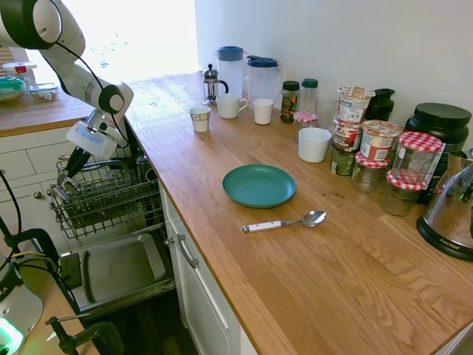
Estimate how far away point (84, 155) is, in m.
0.927
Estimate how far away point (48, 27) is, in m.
0.484
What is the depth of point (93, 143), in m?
0.915
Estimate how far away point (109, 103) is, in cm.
86.0
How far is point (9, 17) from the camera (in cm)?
45.1
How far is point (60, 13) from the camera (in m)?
0.510
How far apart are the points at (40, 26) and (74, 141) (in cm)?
54.2
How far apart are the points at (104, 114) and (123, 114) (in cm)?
6.4
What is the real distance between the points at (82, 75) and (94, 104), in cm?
9.3
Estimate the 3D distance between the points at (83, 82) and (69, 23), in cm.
25.5
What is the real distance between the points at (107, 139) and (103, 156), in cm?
5.4
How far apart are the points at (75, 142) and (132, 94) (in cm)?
24.7
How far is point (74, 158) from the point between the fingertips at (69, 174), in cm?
5.3
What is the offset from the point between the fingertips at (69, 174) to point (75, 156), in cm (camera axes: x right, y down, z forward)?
1.8, -5.8, 0.2
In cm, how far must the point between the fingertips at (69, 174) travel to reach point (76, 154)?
6.9
